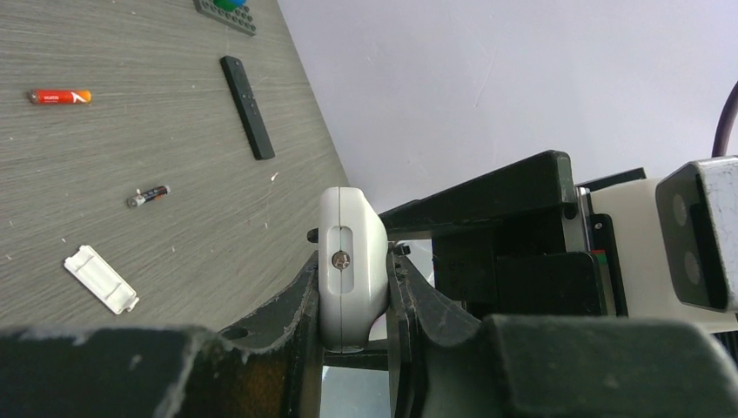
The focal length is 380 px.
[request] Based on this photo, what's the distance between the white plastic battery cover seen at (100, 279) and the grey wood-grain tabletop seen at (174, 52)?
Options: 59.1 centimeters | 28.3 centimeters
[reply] 28.3 centimeters
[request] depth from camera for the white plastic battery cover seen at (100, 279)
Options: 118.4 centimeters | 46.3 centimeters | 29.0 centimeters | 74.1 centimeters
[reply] 29.0 centimeters
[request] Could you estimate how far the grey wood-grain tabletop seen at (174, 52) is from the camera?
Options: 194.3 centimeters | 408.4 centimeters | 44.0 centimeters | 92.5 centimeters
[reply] 44.0 centimeters
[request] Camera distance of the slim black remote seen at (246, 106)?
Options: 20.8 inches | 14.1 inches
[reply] 20.8 inches
